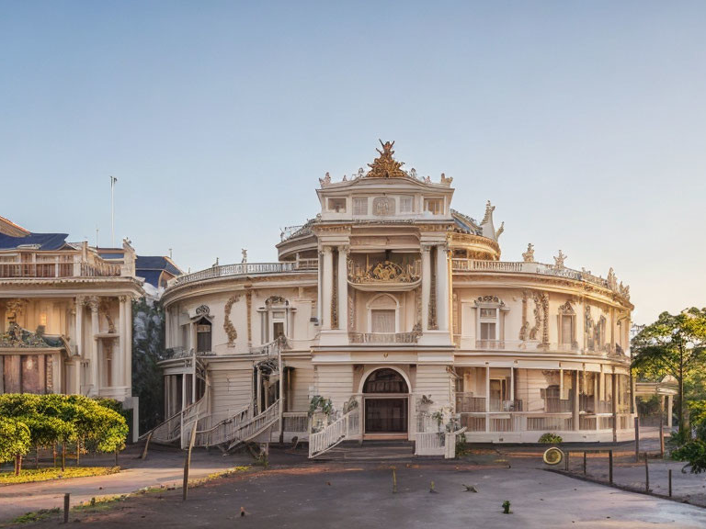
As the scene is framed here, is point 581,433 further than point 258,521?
Yes

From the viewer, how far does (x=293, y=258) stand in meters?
55.8

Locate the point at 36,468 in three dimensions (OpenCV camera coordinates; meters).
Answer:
(-13.68, 8.85, 35.92)

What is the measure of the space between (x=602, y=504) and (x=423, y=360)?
16.3 meters

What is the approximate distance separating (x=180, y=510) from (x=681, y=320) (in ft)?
110

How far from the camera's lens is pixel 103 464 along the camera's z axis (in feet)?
128

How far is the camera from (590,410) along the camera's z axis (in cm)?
5198

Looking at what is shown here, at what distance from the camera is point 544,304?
49.8 m

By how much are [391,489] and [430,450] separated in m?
10.2

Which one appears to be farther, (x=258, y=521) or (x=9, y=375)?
(x=9, y=375)

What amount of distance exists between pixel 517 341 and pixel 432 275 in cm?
963

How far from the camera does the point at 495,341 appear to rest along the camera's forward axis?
159ft

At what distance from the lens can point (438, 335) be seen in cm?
4152

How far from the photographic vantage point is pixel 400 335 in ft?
138

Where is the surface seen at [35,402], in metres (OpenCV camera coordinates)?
(-14.06, 6.14, 36.82)

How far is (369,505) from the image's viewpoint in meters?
25.7

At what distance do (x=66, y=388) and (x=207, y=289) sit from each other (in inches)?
404

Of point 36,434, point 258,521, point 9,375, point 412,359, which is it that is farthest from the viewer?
point 9,375

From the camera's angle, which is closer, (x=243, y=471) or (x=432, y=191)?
(x=243, y=471)

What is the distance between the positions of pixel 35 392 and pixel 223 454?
45.9 feet

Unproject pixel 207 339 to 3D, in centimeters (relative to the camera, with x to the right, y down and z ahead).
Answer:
(-934, 481, 5275)

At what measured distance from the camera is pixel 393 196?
43445 millimetres

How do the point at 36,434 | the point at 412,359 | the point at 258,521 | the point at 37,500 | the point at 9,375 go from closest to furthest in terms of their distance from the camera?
the point at 258,521 < the point at 37,500 < the point at 36,434 < the point at 412,359 < the point at 9,375
